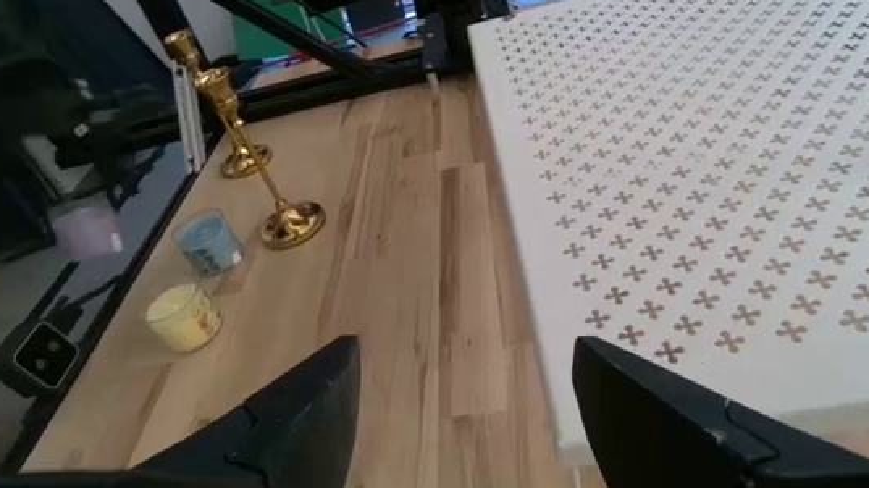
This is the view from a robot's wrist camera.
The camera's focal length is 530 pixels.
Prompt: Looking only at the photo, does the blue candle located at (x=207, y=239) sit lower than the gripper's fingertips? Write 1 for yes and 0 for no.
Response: 0

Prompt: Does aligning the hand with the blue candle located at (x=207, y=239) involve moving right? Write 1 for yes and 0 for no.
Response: 0

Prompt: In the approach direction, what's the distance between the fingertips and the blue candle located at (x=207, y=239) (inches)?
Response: 14.3in

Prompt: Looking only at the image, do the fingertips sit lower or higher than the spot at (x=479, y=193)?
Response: lower

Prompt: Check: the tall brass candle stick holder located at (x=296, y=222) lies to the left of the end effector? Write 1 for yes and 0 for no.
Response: 1

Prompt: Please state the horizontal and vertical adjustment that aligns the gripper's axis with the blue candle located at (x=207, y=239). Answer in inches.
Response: left 8.4in, down 3.6in

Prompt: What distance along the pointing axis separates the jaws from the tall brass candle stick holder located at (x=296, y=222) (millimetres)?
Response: 394mm

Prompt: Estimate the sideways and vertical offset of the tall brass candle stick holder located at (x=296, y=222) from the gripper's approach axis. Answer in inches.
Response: left 5.4in, down 3.3in

